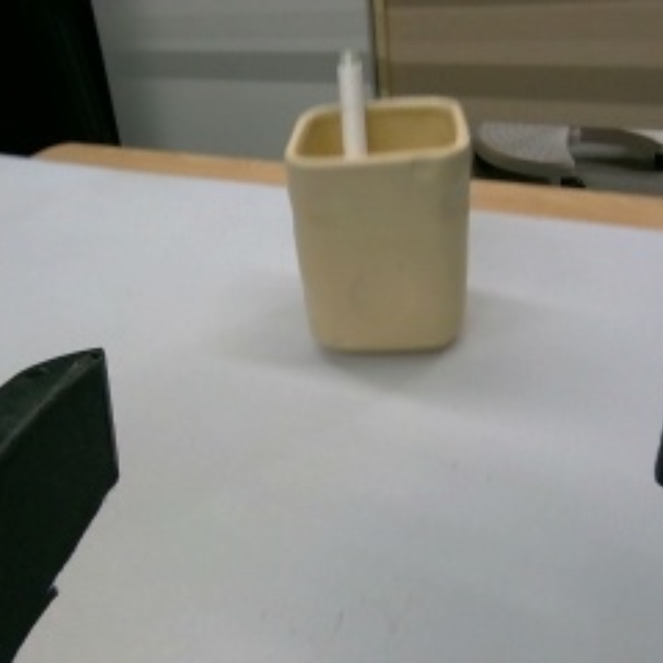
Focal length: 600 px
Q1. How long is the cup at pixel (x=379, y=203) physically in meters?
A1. 0.130 meters

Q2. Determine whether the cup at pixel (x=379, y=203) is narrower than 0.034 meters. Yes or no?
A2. no

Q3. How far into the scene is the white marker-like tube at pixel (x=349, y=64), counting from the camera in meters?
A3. 0.295 meters

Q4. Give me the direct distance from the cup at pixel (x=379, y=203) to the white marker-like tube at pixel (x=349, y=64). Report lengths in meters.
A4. 0.085 meters

